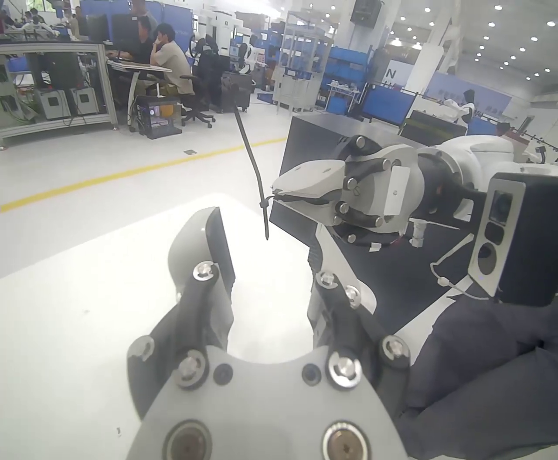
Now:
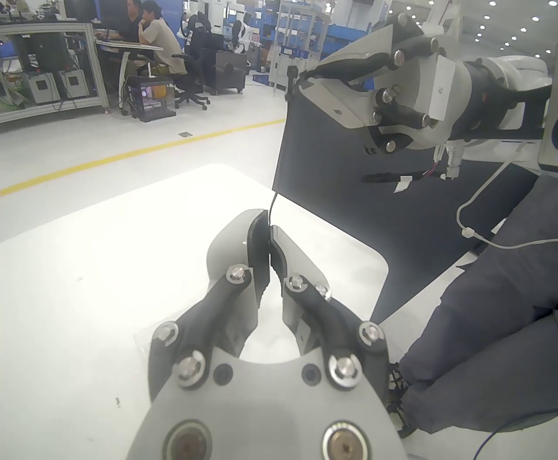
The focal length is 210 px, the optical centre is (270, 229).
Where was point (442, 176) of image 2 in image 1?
[410, 241]
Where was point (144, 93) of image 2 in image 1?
[152, 112]
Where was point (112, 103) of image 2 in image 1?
[120, 120]
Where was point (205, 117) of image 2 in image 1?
[210, 135]
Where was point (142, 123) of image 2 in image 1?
[149, 140]
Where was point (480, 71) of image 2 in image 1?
[437, 166]
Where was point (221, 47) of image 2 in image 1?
[228, 68]
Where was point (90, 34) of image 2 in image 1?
[101, 54]
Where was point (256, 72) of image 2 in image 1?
[261, 91]
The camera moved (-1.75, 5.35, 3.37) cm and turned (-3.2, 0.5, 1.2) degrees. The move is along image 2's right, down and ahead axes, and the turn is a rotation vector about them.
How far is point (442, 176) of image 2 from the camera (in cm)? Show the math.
Same point in image 1: (410, 241)
Lens distortion: too large to triangulate
Depth by eye ≈ 21.6 cm
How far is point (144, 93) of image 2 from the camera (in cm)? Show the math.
Same point in image 1: (152, 112)
Lens distortion: too large to triangulate
Depth by eye ≈ 226.3 cm
